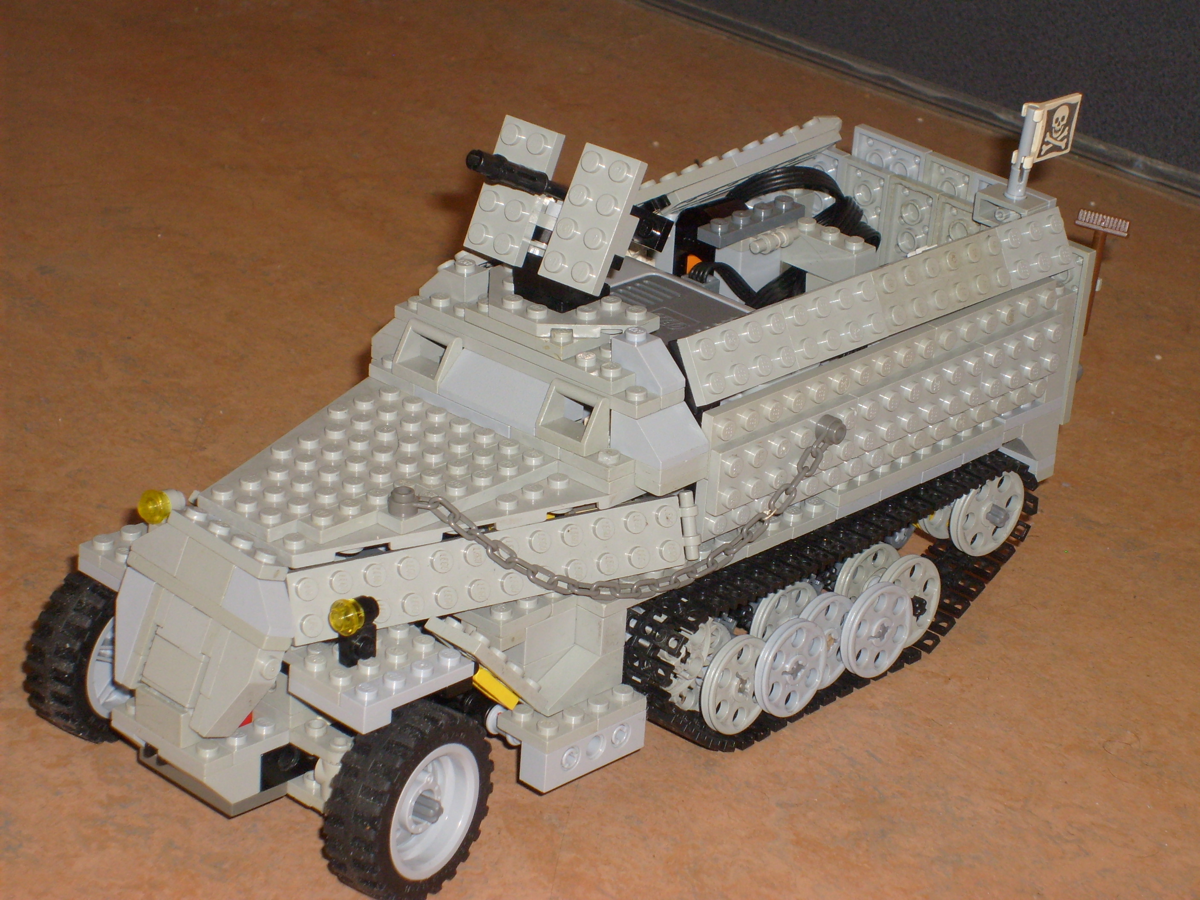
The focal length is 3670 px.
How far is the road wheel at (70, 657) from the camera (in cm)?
85.3
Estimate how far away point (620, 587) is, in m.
0.817
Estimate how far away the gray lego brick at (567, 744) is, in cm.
83.2
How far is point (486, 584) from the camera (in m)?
0.810
